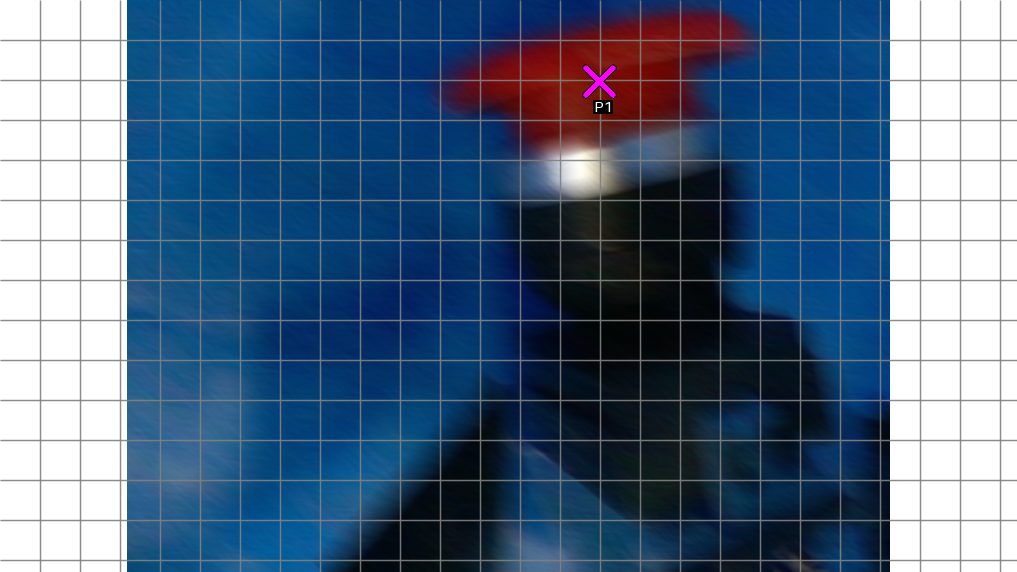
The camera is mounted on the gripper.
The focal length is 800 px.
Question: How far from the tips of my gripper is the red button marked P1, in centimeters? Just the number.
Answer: 4.4

